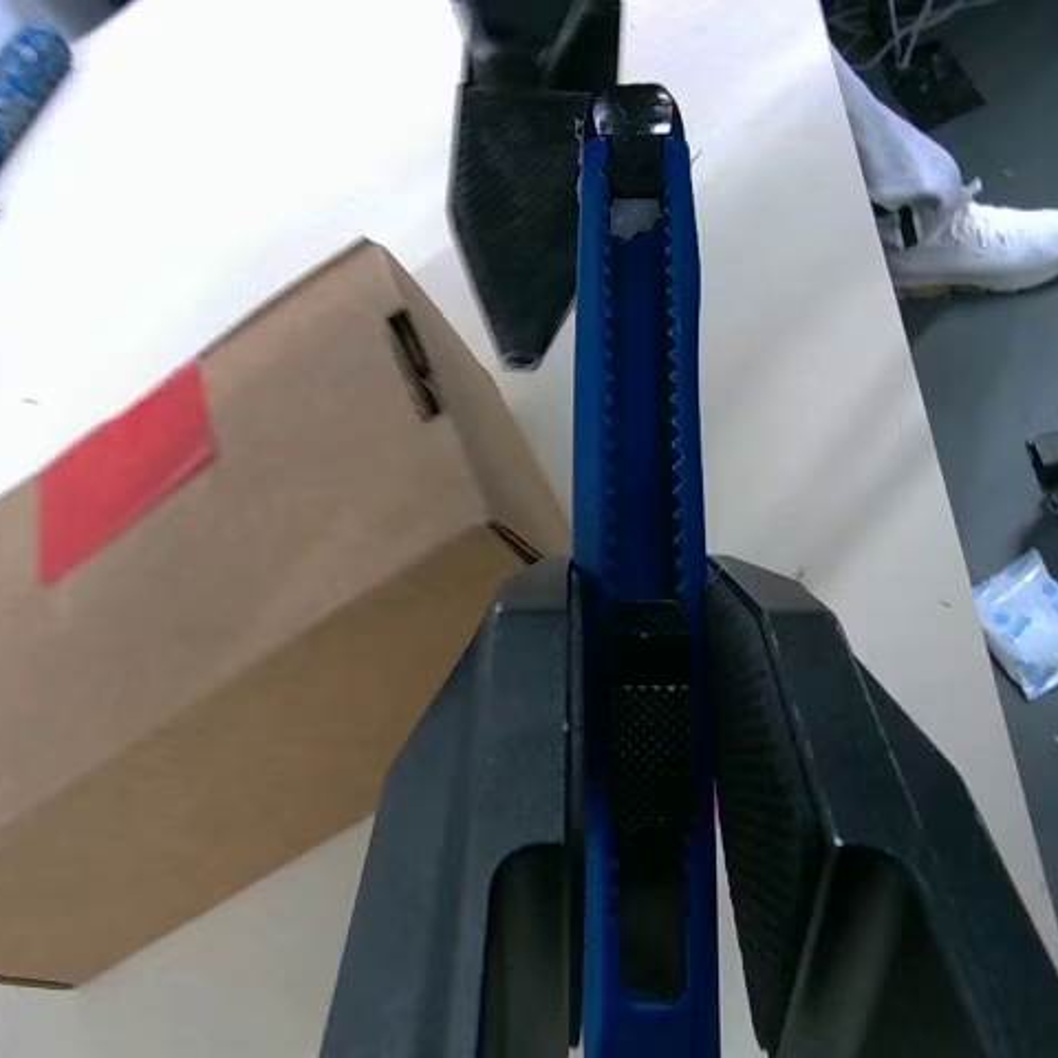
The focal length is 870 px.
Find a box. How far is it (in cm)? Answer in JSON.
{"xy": [159, 673], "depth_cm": 16.5}
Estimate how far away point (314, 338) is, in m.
0.194
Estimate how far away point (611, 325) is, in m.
0.103
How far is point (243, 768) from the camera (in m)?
0.174
